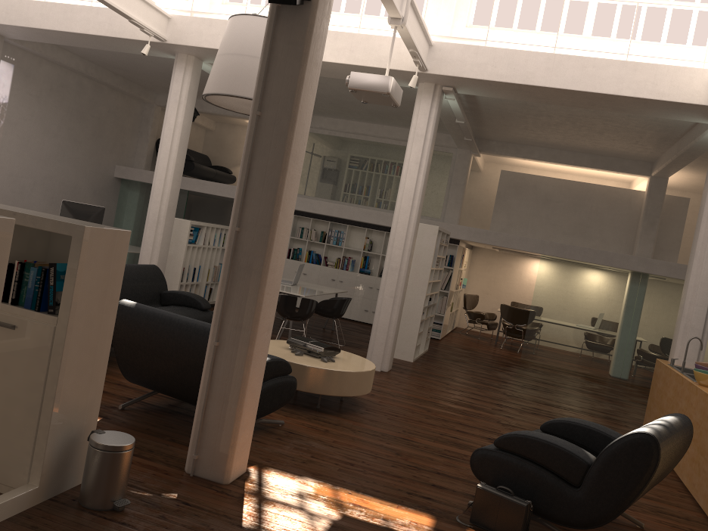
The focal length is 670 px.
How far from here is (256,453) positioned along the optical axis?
6.34 metres

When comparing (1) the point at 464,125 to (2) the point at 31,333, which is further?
(1) the point at 464,125

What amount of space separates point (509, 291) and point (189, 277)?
10965 millimetres

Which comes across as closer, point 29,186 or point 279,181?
point 279,181

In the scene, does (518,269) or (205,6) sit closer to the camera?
(205,6)

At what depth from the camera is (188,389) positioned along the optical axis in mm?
6423

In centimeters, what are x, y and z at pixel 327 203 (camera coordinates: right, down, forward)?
(-71, -162, 1760)

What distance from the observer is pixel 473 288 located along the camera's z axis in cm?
2142

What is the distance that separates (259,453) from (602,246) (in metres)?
13.3

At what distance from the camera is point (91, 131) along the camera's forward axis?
17.9m

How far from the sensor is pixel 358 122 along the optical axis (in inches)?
722

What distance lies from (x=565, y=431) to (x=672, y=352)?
4.95 metres

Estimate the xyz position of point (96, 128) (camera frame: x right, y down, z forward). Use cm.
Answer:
(-702, -374, 1810)

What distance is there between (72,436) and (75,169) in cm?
1444

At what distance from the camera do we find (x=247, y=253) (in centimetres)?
542

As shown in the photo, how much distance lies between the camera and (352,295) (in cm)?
1786

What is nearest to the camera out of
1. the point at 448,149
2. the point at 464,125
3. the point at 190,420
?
the point at 190,420

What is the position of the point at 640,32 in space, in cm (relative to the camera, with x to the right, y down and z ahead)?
(468, -380, 1101)

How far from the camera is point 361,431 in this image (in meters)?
7.74

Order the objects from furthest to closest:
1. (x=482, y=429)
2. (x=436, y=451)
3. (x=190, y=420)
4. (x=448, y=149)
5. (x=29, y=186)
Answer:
(x=448, y=149), (x=29, y=186), (x=482, y=429), (x=436, y=451), (x=190, y=420)

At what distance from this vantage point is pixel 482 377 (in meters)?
12.9

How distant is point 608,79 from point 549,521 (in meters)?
6.75

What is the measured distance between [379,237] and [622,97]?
8749 millimetres
